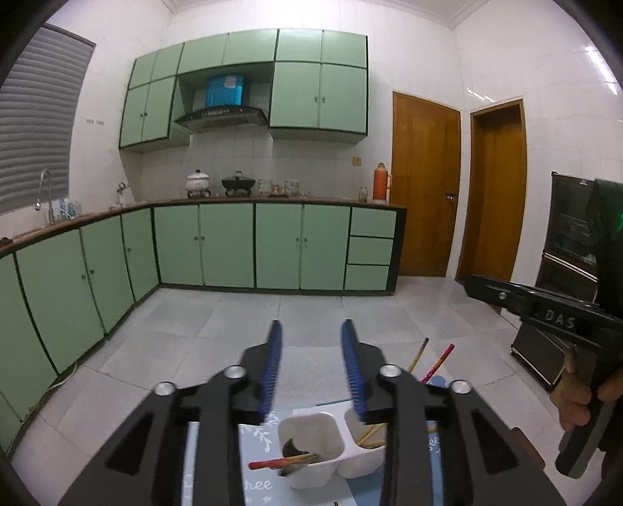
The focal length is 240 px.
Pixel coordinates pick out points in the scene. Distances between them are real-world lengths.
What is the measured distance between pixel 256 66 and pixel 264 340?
2.140 meters

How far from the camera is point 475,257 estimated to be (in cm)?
228.8

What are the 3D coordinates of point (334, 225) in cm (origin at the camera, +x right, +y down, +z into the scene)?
(17.8, -30.0, 179.0)

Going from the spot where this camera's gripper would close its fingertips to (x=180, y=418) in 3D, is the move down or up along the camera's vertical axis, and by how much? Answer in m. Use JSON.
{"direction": "down", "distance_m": 0.018}

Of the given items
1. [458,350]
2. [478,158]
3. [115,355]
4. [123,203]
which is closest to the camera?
[115,355]

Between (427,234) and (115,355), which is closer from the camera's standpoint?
(115,355)

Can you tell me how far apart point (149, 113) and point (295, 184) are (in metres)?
1.565

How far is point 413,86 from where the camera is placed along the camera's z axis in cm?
184.6

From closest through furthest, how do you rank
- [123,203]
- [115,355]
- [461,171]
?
[115,355]
[123,203]
[461,171]

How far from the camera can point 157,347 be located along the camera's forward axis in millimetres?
1141

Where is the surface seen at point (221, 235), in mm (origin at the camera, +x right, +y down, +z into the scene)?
(-704, -228, 1780)

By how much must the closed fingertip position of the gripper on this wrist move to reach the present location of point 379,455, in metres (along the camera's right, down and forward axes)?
(0.087, 0.208, 0.091)

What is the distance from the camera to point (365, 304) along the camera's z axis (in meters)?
1.861

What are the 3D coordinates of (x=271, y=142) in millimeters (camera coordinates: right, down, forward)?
(-372, -1164, 2037)

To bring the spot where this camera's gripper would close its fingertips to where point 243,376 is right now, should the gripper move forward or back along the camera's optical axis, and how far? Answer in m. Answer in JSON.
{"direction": "back", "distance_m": 0.055}

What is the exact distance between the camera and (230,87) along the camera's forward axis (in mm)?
1584

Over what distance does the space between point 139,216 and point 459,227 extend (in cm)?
315.6

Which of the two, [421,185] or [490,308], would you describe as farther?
[421,185]

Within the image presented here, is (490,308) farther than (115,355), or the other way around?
(490,308)

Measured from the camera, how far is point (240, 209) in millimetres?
1723

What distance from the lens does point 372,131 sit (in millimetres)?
2033

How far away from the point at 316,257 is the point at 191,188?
1.238m

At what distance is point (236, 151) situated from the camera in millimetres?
2041

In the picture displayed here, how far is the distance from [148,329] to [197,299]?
1.743ft

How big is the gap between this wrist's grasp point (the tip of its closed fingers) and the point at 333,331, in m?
1.430

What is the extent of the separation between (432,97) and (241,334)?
292.3 cm

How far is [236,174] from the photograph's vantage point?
1.831 metres
